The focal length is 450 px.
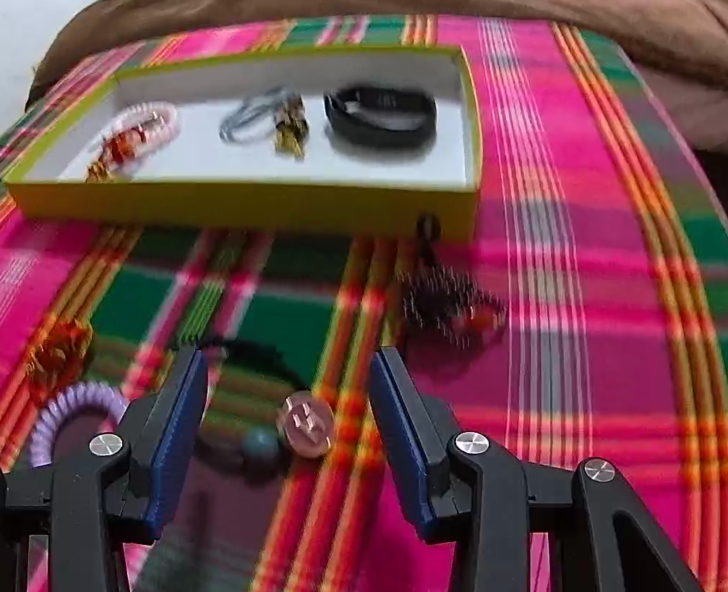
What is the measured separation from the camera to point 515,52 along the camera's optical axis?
0.313 meters

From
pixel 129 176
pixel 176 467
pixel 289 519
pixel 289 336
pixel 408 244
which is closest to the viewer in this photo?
pixel 176 467

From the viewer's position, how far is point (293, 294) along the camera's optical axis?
7.18 inches

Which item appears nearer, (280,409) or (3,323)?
(280,409)

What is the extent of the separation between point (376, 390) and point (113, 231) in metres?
0.182

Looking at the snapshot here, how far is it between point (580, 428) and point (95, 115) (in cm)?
36.9

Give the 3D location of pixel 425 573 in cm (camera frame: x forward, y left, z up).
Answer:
(11.6, -2.2, -8.4)

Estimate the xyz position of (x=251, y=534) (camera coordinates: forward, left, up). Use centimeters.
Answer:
(12.5, 3.2, -7.7)

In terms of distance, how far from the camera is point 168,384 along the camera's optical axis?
0.314 ft

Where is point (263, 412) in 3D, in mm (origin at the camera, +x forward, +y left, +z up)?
(152, 34, -42)

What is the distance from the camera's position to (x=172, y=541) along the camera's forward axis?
122mm

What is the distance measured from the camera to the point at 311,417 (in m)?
0.140

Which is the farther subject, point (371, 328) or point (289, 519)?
point (371, 328)

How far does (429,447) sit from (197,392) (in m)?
0.058

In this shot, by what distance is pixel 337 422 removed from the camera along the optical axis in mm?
149

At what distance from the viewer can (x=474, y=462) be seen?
0.079 meters

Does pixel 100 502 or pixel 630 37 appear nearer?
pixel 100 502

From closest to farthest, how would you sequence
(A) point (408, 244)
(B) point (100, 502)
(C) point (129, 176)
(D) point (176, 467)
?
1. (B) point (100, 502)
2. (D) point (176, 467)
3. (A) point (408, 244)
4. (C) point (129, 176)

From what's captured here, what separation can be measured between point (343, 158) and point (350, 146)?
12 millimetres

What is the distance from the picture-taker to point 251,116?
270 millimetres

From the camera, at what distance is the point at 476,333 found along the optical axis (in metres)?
0.159

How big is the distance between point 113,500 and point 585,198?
0.228 metres

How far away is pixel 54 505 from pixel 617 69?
41.8cm
